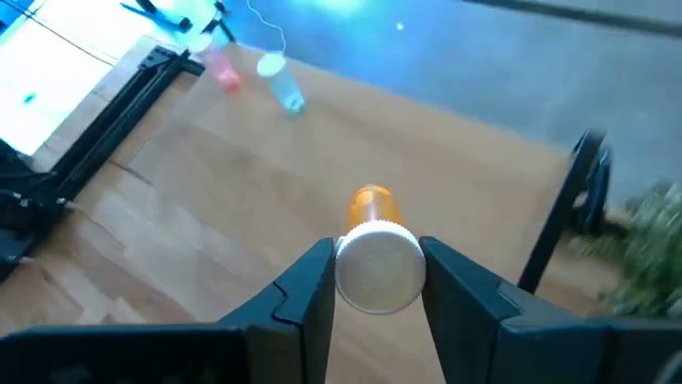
Point (x=338, y=39) is at a depth of 180.0 cm.
Given point (x=579, y=82) and the orange bottle near (x=375, y=251), the farther one from the lens is point (x=579, y=82).
The distance between the lens and point (x=185, y=285) is 47.5 cm.
Looking at point (x=579, y=313) and point (x=655, y=171), the camera sits closer to point (x=579, y=313).
From the lens, point (x=277, y=217) is about 31.3 cm away.
